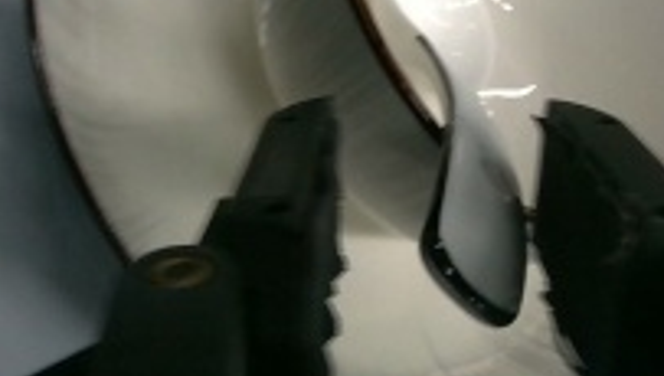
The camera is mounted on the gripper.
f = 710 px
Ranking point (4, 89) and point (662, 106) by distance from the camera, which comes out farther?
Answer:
point (662, 106)
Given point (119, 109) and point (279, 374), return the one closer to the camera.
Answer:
point (279, 374)
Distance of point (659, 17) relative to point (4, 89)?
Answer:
6.1 in
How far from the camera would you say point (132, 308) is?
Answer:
2.6 in
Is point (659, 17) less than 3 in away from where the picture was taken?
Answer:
no
